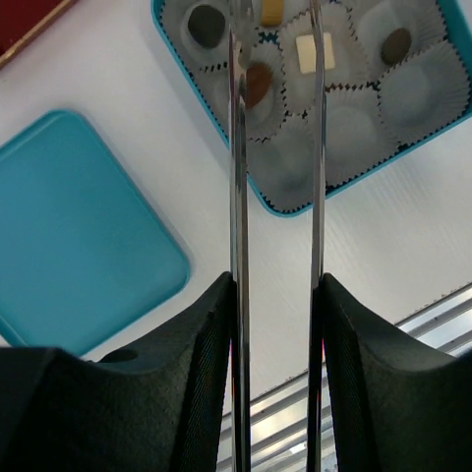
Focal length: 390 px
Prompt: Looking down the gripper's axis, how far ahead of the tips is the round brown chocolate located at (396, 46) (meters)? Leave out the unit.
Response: 0.22

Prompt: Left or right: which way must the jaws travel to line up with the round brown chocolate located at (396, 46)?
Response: right

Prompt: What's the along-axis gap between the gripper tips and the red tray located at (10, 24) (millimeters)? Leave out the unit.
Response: 248

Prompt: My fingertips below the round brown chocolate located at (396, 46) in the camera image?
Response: yes

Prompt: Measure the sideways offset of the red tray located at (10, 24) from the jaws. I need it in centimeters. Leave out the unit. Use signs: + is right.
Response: -21

